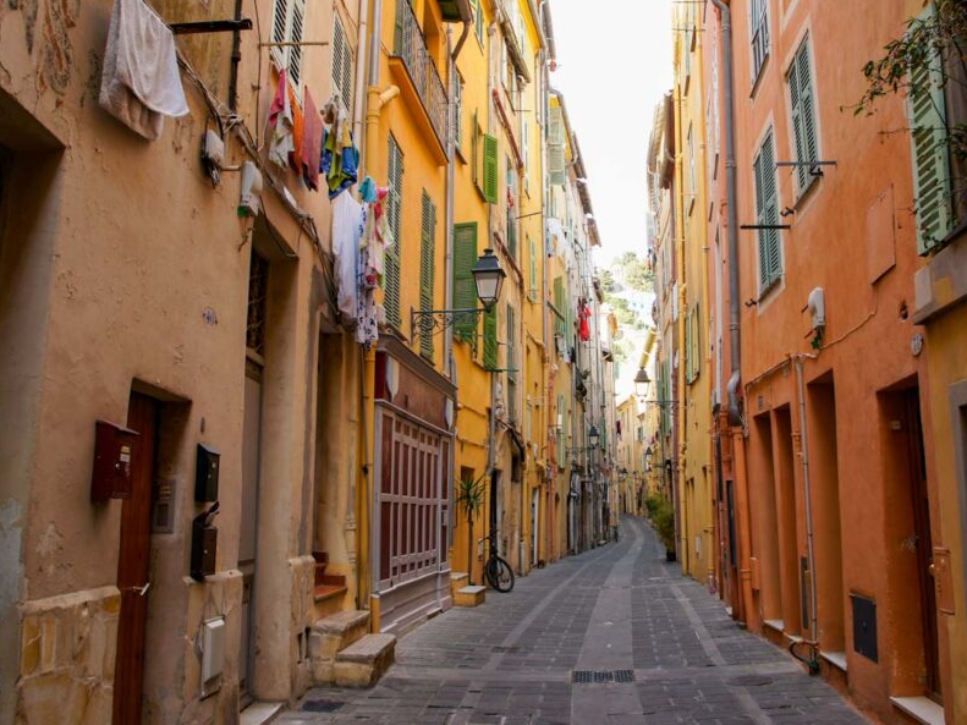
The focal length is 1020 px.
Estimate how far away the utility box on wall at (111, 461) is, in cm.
483.6
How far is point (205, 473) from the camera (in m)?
6.285
